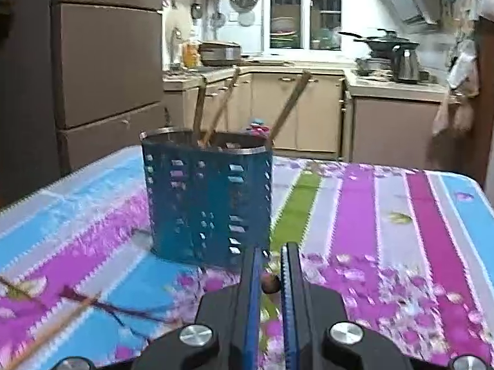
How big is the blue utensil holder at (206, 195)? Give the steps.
Physical size ≈ 13.9 cm
Edge pixels: (148, 197), (270, 202)
Size in the image = √((270 - 148)² + (202 - 197)²) = 122 px
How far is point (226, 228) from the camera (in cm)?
41.8
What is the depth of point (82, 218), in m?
0.542
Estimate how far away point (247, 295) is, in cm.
9.6
